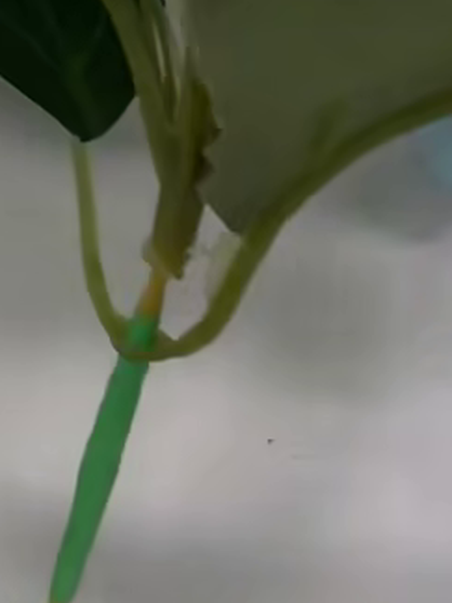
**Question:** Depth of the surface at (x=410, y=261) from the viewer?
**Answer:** approx. 12.6 centimeters

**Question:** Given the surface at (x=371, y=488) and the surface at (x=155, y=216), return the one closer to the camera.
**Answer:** the surface at (x=155, y=216)

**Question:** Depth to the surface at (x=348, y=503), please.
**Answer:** approx. 14.4 centimeters

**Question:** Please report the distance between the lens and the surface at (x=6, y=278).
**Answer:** approx. 12.7 centimeters

